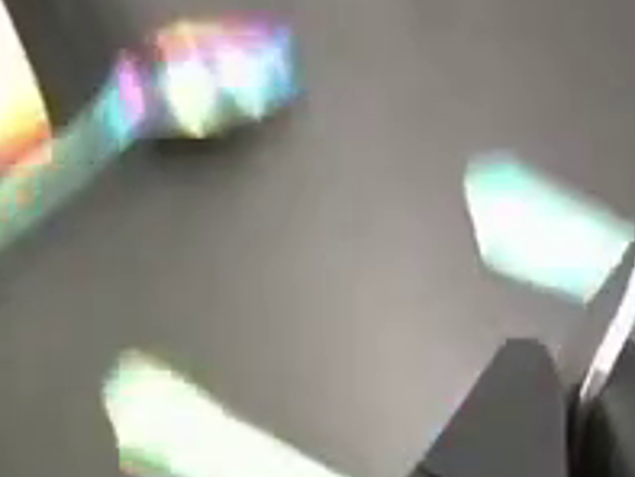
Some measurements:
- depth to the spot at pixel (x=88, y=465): 10.7 inches
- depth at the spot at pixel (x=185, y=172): 12.2 inches
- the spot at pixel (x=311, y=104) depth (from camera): 12.5 inches
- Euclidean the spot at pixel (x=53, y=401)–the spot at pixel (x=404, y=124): 4.9 inches
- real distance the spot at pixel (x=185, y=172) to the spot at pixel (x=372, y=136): 2.2 inches
